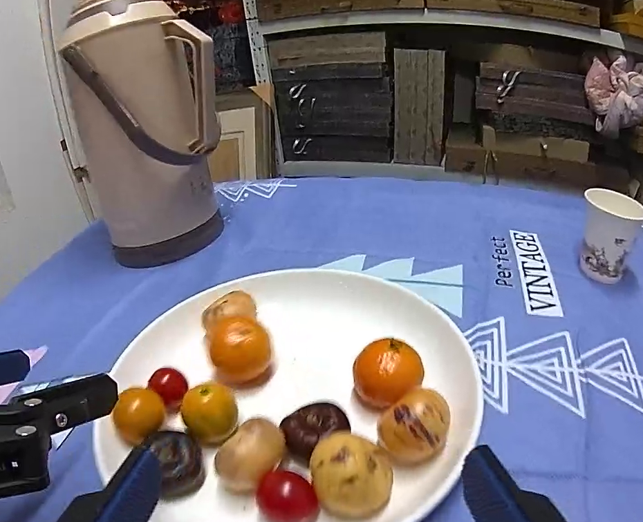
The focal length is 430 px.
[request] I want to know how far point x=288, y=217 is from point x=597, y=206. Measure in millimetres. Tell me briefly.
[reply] The segment joining point x=288, y=217 and point x=597, y=206 has a length of 375 millimetres.
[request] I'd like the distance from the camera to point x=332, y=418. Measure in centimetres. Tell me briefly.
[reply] Point x=332, y=418 is at a depth of 23.7 centimetres.
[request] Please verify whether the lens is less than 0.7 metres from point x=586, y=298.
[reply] yes
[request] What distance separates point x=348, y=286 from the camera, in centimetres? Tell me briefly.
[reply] Looking through the camera, point x=348, y=286 is about 35.8 centimetres away.
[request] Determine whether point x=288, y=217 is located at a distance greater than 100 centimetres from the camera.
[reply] no
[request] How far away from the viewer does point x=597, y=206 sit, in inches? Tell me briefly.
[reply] The camera sees point x=597, y=206 at a depth of 14.0 inches.
